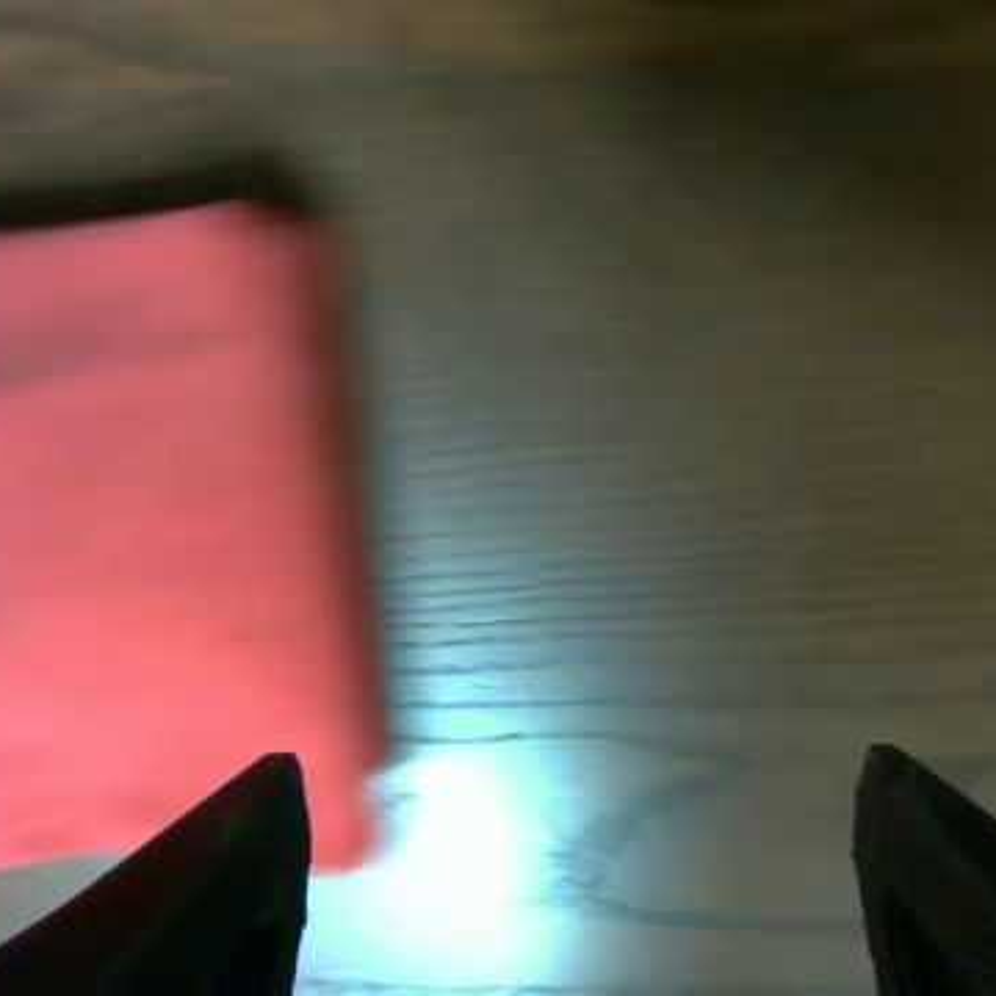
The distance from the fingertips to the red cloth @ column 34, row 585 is 19.0 cm.
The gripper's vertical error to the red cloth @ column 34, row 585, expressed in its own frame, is 4.4 cm down.
